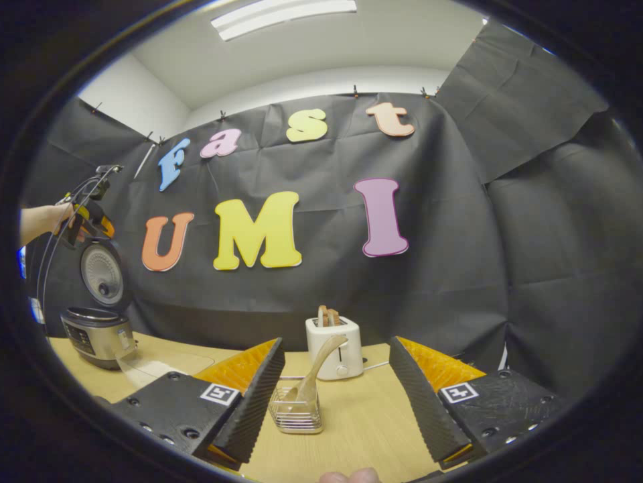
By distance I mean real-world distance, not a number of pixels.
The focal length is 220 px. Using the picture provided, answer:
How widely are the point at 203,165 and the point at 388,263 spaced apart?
3.293ft

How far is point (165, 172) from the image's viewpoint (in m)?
0.965

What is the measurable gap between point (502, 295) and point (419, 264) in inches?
13.27

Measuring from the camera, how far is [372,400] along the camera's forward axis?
1.027ft

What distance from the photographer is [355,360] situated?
0.439m

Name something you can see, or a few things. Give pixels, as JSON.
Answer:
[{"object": "strip light", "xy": [282, 15]}, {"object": "pale wooden table", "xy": [370, 429]}, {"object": "wire chopstick holder", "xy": [296, 409]}, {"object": "wooden spoon", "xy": [316, 372]}]

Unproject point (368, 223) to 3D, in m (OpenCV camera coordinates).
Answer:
(0.159, -0.070, 0.730)

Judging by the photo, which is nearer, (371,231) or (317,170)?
(371,231)

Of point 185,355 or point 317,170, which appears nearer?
point 185,355

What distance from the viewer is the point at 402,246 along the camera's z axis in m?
0.691

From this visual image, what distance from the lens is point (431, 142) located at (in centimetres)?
76.2

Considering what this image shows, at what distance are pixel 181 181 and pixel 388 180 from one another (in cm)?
98.0

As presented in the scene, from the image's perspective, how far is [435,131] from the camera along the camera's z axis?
0.771 m

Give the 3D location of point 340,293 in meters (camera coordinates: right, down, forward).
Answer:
(0.062, 0.189, 0.694)

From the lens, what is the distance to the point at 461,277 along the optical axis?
615 mm

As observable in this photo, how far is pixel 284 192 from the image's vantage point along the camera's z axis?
2.718 feet

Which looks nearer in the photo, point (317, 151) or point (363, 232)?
point (363, 232)

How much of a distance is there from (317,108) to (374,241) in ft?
2.815
